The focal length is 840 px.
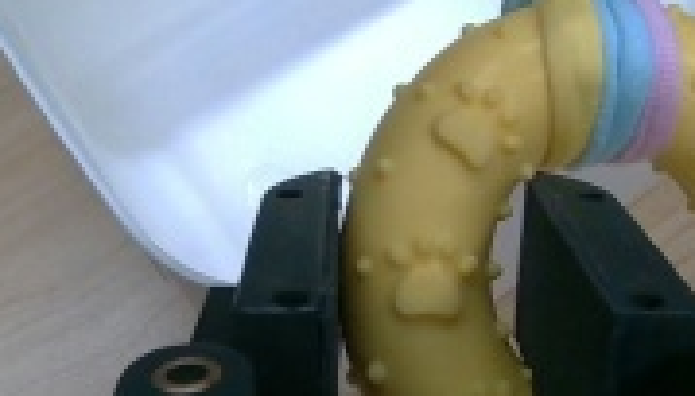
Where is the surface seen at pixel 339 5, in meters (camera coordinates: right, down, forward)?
(-0.003, -0.080, 0.351)

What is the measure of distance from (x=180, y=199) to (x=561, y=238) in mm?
247

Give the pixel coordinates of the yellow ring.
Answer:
[436,289]

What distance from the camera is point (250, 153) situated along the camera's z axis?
0.327 metres

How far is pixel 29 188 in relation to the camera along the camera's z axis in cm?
32.5

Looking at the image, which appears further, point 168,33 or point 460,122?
point 168,33

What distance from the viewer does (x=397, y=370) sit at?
87 mm

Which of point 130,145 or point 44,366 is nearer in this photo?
point 44,366

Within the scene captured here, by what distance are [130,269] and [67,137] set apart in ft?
0.499

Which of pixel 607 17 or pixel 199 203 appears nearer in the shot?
pixel 607 17

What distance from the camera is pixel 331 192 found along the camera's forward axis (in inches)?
3.89

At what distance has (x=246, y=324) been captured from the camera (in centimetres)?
7.5

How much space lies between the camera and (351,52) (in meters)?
0.345

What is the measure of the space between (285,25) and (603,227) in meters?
0.274

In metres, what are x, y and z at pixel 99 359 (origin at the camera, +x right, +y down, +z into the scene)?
(-0.088, 0.057, 0.298)

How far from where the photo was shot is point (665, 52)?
0.286 feet

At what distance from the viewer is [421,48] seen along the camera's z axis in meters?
0.347

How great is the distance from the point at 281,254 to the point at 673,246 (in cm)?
26.4
